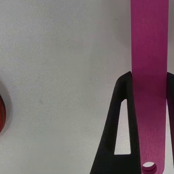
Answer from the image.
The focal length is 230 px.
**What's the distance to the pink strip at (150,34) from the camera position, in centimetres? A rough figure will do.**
Roughly 10 cm.

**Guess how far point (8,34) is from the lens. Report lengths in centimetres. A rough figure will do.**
Roughly 14 cm.

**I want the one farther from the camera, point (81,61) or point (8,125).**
Point (8,125).

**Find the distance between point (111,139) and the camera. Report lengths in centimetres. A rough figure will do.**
Roughly 9 cm.

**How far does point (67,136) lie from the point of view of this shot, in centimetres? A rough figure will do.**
Roughly 17 cm.

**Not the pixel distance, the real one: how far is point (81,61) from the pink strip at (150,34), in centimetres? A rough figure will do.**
Roughly 5 cm.

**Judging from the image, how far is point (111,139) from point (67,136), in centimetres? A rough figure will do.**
Roughly 9 cm.

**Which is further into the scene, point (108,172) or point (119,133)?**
Point (119,133).

